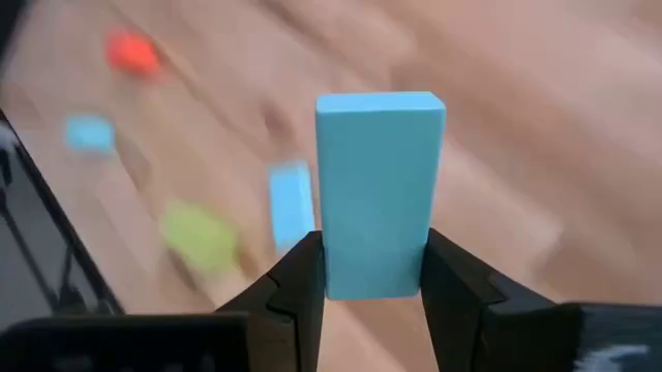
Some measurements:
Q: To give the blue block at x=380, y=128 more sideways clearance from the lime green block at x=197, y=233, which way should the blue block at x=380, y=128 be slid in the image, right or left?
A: right
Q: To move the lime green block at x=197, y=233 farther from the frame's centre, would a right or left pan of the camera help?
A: right
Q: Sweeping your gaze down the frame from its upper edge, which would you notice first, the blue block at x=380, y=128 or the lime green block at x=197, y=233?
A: the blue block
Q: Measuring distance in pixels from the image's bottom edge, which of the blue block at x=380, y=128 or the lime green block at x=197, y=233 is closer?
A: the lime green block
